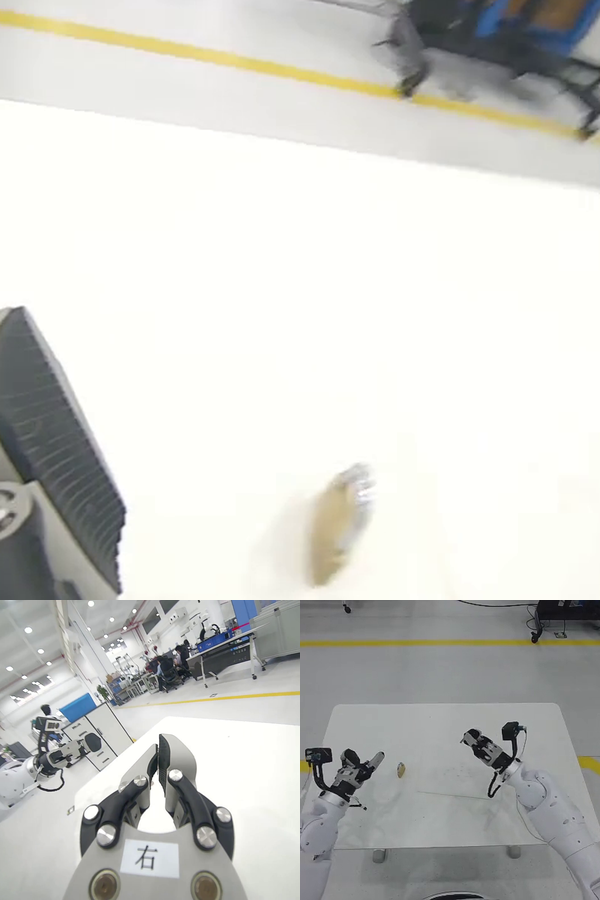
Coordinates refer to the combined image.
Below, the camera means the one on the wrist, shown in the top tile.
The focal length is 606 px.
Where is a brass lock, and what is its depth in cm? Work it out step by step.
Pixel: (337, 523)
Endpoints: (303, 577), (365, 464)
Size in pixels = √((365 − 303)² + (577 − 464)²) = 129 px
Physical size ≈ 6.3 cm
Depth = focal length × physical size / size in pixels = 606 × 6.3 / 129 = 29.6 cm
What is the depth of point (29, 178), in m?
0.38
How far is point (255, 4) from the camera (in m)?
2.41
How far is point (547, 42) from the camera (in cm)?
304.7
